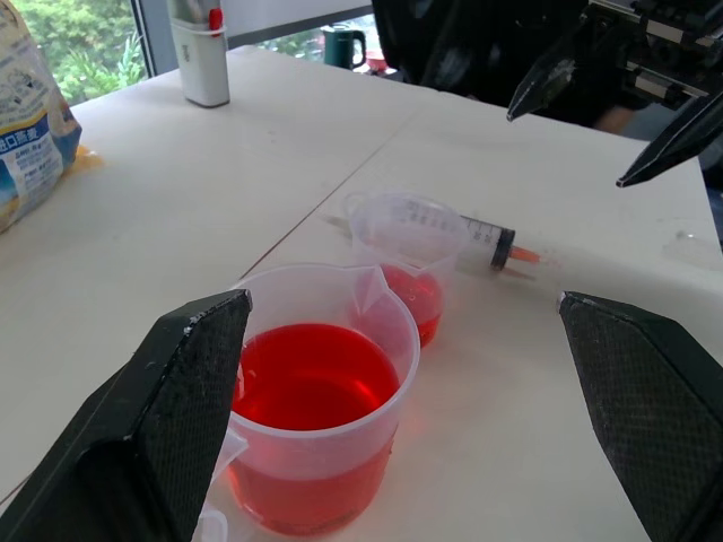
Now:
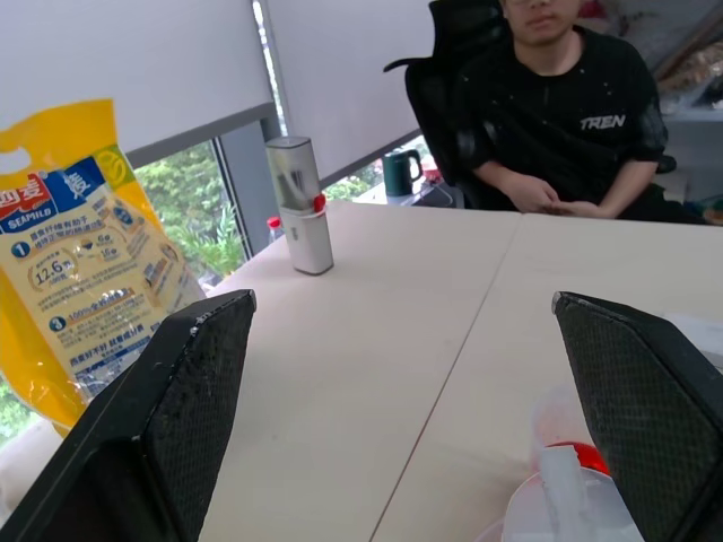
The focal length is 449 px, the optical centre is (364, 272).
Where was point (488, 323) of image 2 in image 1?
[369, 173]
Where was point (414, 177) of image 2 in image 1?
[356, 63]
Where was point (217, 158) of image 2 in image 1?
out of view
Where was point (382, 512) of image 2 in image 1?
hidden
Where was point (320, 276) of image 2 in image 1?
[211, 109]
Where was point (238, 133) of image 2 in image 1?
out of view
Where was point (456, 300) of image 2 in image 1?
[345, 151]
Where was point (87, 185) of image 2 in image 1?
out of view
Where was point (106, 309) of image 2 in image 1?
out of view
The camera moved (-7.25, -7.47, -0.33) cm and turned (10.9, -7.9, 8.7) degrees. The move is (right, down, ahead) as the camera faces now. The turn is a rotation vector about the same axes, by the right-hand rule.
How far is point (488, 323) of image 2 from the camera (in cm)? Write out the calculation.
Match in image 1: (369, 173)
Lens distortion: small
Without the rotation = (369, 173) rotated by (-10.9, 7.9, -8.7) degrees = (422, 255)
Shift in y = 255 - 323 = -68 px
Pixels from centre = 255 - 272 = -17 px
Depth = (focal length · move down - pixels from centre · move ahead) / shift = (449 · (-7.47) - (-17) · (-0.33)) / (-68) = (-3354.03 - 5.61) / (-68) = -3359.64 / (-68) = 49.4 cm
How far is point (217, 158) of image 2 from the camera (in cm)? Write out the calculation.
Match in image 1: out of view, so can't triangulate
Depth ≈ 103.3 cm
